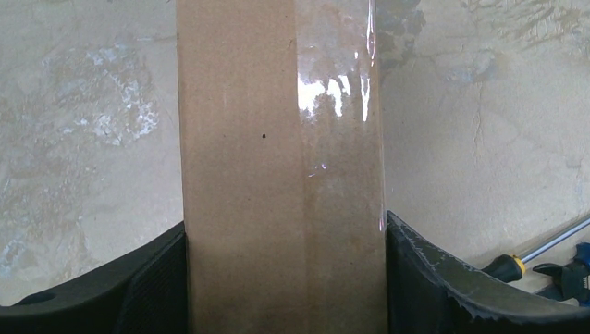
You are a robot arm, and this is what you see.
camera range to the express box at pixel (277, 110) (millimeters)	113
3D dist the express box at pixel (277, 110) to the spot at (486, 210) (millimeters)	251
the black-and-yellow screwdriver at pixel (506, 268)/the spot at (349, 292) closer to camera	spot at (349, 292)
